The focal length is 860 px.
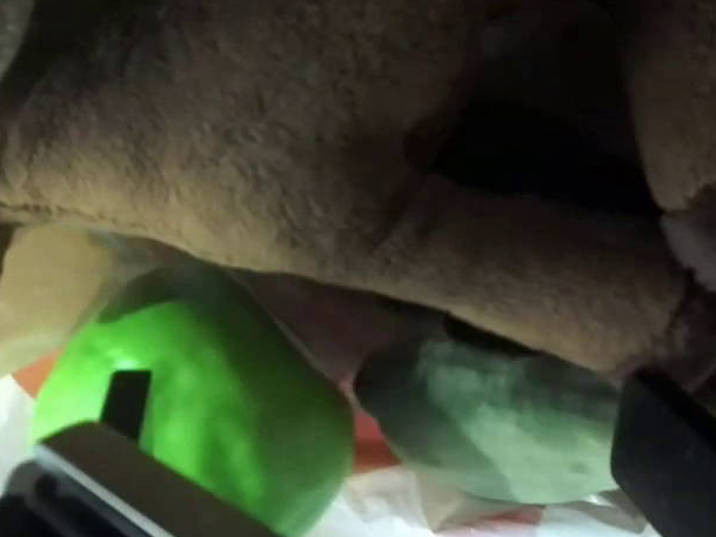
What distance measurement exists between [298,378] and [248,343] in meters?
0.013

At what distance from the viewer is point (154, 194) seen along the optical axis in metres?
0.145

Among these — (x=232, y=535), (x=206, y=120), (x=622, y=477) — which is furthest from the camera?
(x=622, y=477)

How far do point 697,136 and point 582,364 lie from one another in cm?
4.6

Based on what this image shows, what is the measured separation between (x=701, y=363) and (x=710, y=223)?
0.030 m

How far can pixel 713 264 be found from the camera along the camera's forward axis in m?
0.146

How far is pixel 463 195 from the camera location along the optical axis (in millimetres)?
153

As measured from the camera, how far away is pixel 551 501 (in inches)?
8.19

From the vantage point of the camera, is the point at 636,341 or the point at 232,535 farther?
the point at 636,341

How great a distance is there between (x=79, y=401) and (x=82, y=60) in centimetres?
7.2

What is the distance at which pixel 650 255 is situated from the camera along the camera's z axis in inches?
6.05

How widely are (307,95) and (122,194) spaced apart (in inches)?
1.47

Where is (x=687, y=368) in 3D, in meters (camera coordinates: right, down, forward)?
(0.056, 0.018, 0.161)

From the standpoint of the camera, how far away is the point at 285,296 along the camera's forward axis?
198mm

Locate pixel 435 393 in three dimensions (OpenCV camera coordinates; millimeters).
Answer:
(17, 28, 198)

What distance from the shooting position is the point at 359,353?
8.19 inches

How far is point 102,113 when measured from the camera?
0.143m

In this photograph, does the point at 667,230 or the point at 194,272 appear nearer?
the point at 667,230

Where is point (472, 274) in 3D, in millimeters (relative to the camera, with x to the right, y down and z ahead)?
(19, 1, 151)

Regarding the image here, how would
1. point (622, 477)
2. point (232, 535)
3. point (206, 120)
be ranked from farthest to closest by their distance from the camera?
point (622, 477) > point (206, 120) > point (232, 535)

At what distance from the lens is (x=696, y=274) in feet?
0.490

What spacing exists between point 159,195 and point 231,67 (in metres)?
0.025

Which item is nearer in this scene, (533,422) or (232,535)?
(232,535)
